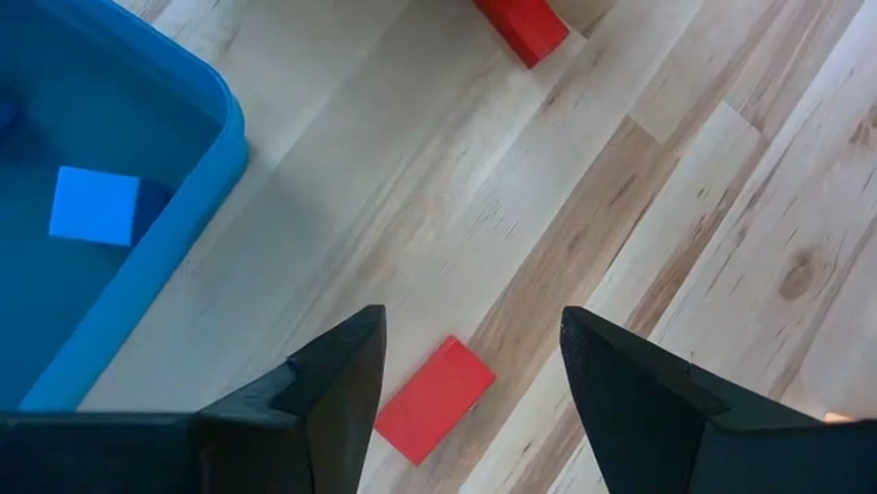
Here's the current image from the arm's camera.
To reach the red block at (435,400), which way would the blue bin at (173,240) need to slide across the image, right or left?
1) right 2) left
1
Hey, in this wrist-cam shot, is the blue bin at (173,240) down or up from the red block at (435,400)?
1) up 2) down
1
